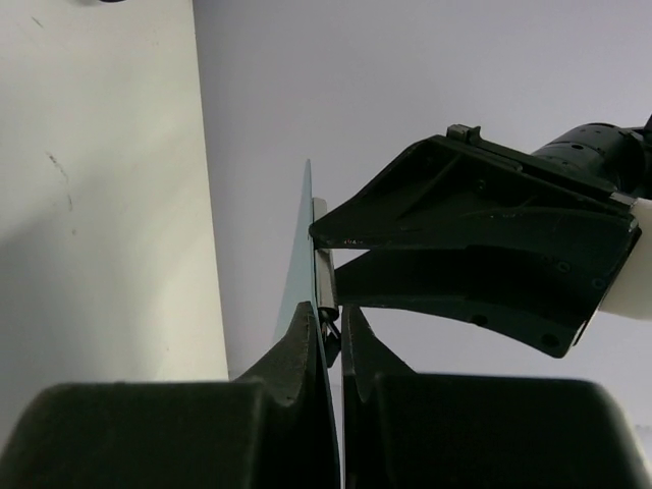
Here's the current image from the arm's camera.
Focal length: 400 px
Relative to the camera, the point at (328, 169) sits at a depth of 57.8cm.
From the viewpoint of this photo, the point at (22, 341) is 25.6cm away.
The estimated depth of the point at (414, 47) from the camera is 48.1cm.
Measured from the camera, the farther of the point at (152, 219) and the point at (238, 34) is the point at (238, 34).
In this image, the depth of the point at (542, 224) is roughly 15.4cm.
